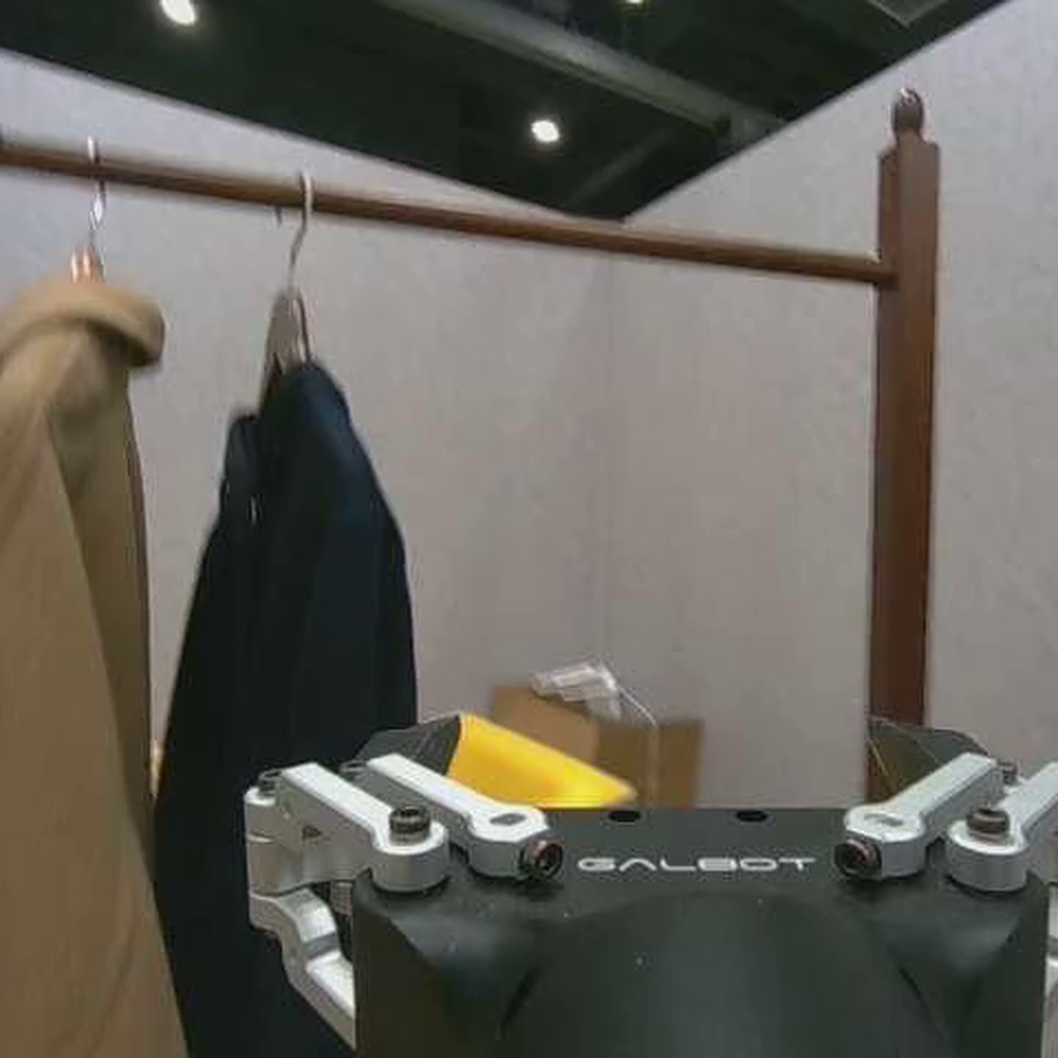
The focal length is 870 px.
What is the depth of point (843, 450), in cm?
177.4
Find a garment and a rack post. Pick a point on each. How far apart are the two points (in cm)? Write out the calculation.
Garment: pixel (29, 748), depth ≈ 34.3 cm
Rack post: pixel (907, 307), depth ≈ 66.6 cm
Offset in the image plane ≈ 52.7 cm
Depth offset = 66.6 − 34.3 = 32.3 cm
Straight-line distance = √(offset in the image plane² + depth offset²) = √(52.7² + 32.3²) = 61.8 cm
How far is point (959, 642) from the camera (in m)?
1.510
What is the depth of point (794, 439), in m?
1.900
